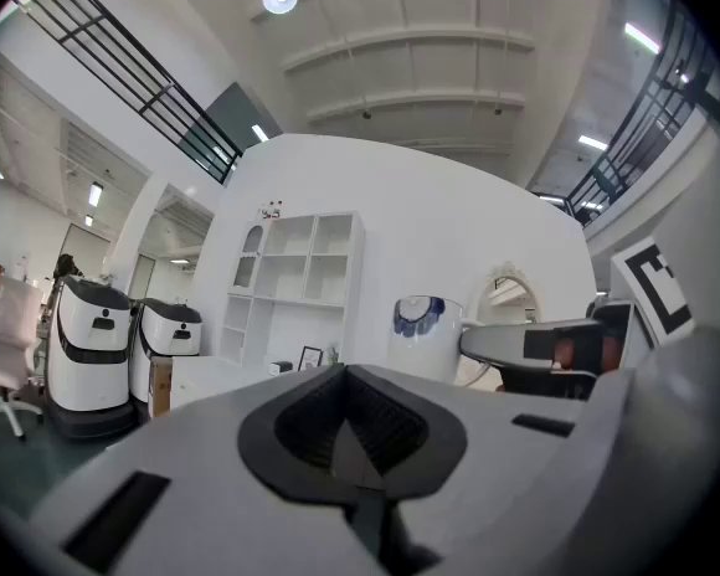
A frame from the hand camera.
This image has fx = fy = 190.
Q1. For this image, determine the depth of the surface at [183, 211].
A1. About 202.9 centimetres from the camera.

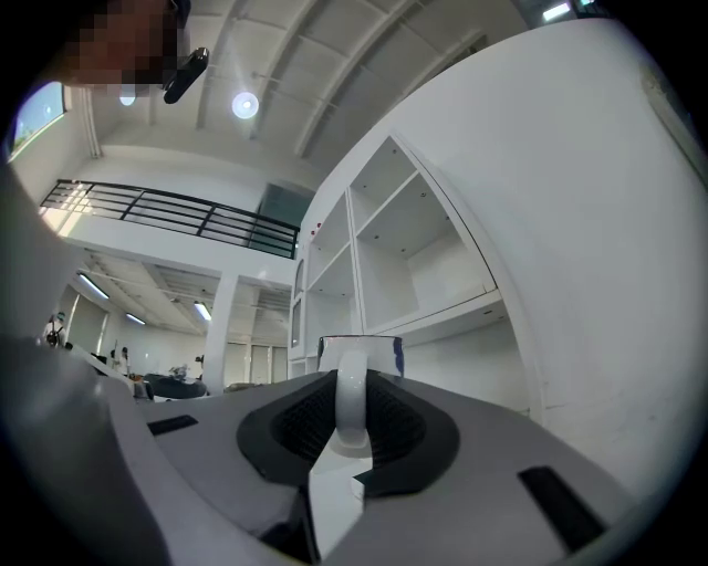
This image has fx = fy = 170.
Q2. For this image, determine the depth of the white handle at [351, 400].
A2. About 9.5 centimetres from the camera.

